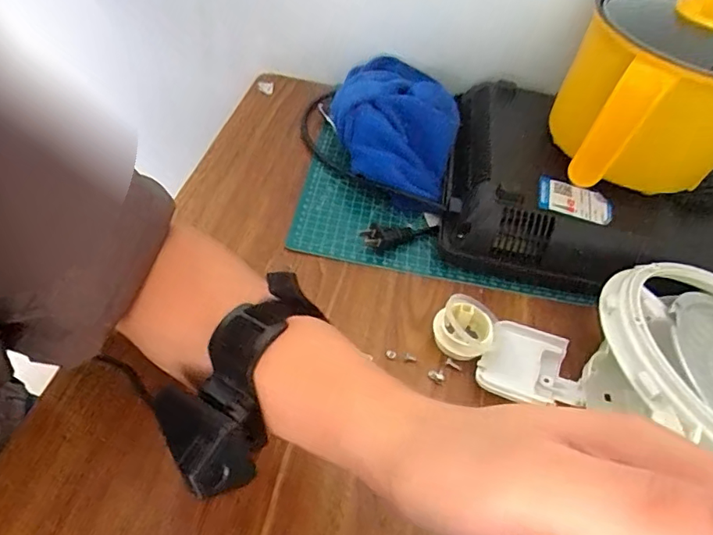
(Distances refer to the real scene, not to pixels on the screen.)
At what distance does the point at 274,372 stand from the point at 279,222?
0.267 metres

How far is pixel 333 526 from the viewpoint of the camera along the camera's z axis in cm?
31.8

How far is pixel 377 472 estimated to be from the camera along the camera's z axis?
0.188 metres

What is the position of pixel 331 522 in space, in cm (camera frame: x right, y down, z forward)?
(-1.6, 16.1, 32.0)

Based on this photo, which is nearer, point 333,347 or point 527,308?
point 333,347

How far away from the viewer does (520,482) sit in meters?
0.141

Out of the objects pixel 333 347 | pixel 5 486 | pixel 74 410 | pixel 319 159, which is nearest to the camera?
pixel 333 347

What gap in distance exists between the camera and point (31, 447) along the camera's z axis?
0.327m

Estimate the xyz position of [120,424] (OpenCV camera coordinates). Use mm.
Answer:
(-158, 105, 334)

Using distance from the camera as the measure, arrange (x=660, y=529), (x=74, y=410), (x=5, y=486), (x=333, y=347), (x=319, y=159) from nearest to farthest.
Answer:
(x=660, y=529) < (x=333, y=347) < (x=5, y=486) < (x=74, y=410) < (x=319, y=159)

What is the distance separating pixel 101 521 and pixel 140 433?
0.176 ft

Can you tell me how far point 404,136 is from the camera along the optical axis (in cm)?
52.4

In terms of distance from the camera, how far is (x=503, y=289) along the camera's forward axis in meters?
0.461

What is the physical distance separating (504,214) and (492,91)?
21.8 centimetres

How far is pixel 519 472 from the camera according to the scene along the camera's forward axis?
142 mm

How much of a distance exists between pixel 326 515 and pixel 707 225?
46.2 centimetres

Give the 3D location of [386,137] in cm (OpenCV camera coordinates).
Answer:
(3.0, -13.3, 51.7)

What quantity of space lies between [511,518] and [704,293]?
1.226ft

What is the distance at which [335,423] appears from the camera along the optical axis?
209 mm

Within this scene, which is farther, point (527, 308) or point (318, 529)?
point (527, 308)

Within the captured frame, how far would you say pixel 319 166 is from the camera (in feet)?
1.803

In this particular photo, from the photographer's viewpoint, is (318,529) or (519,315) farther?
(519,315)

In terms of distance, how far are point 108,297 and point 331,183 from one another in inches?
11.65
